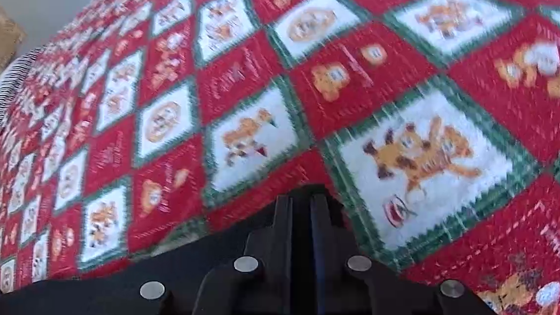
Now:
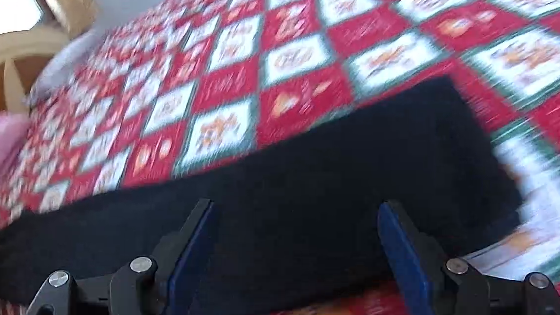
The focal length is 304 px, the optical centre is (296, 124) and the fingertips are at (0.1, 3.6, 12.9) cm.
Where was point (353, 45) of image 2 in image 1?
[218, 103]
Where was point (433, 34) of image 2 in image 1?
[304, 89]
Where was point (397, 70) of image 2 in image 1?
[253, 160]
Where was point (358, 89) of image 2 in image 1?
[211, 185]
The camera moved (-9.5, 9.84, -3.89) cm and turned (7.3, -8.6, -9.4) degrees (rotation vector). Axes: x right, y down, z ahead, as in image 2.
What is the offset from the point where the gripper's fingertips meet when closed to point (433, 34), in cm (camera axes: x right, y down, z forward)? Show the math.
In image 1: (304, 89)
Lens distortion: too large to triangulate
Estimated depth ≈ 27.1 cm
Right of the camera ≈ 13.7 cm
Down from the camera ≈ -9.0 cm
From the fingertips = (right, down, depth) − fingertips = (13.7, -9.0, 27.1) − (0.1, 3.6, 12.9) = (13.6, -12.6, 14.2) cm
Between the fingers? no
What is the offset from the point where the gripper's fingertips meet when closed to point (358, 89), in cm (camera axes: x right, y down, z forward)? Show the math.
In image 1: (211, 185)
Lens distortion: small
Without the rotation = (211, 185) rotated by (-7.3, 8.6, 9.4) degrees = (245, 213)
Shift in y = 213 − 89 = 124 px
Pixels from centre = 213 − 124 = 89 px
Depth = (focal length × move down − pixels from centre × move ahead) ÷ shift = (304 × 9.84 − 89 × (-3.89)) ÷ 124 = (2991.36 − (-346.21)) ÷ 124 = 3337.57 ÷ 124 = 26.9 cm
Right of the camera ≈ 5.6 cm
Down from the camera ≈ -3.2 cm
From the fingertips = (right, down, depth) − fingertips = (5.6, -3.2, 26.9) − (0.1, 3.6, 12.9) = (5.5, -6.8, 14.0) cm
Between the fingers? no
